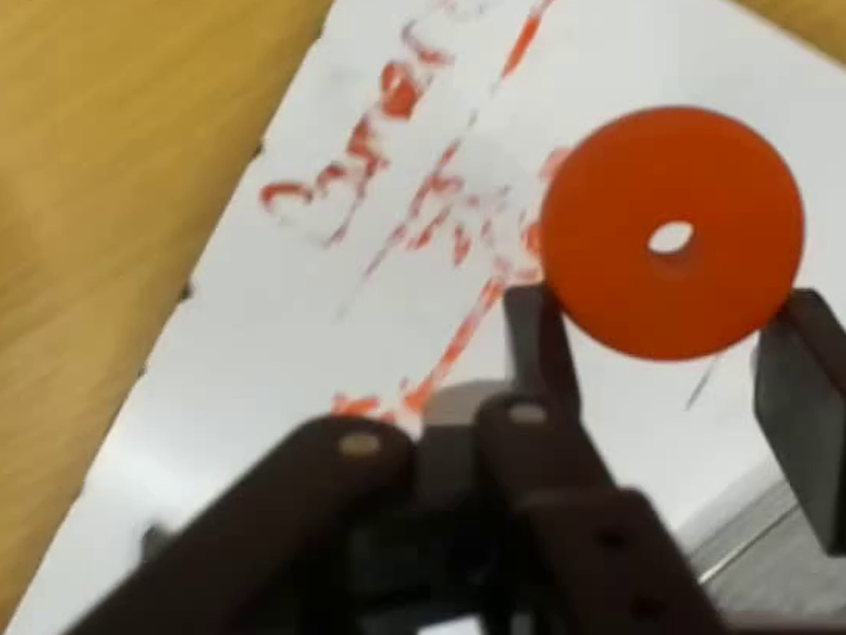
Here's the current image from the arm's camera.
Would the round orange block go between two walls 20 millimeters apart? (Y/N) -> N
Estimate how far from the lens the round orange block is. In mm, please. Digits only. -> 160
